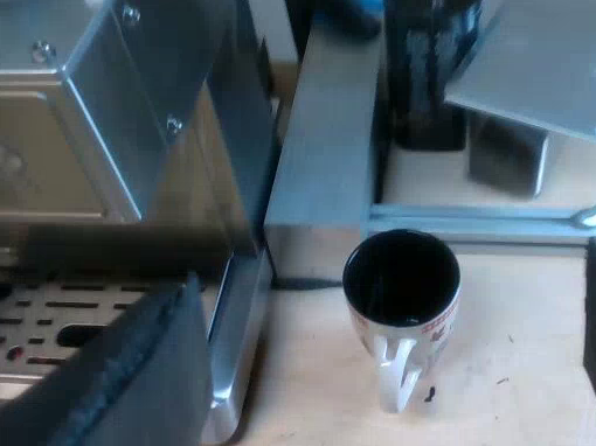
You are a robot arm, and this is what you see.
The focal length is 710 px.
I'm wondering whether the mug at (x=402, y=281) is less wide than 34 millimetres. no
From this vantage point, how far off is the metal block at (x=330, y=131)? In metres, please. It's roughly 0.631 metres from the lens.
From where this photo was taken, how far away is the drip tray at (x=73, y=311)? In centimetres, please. 55.0 centimetres from the camera.
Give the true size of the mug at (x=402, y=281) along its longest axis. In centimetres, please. Roughly 11.1 centimetres at its longest.
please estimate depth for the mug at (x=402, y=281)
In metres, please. 0.542 metres from the camera.
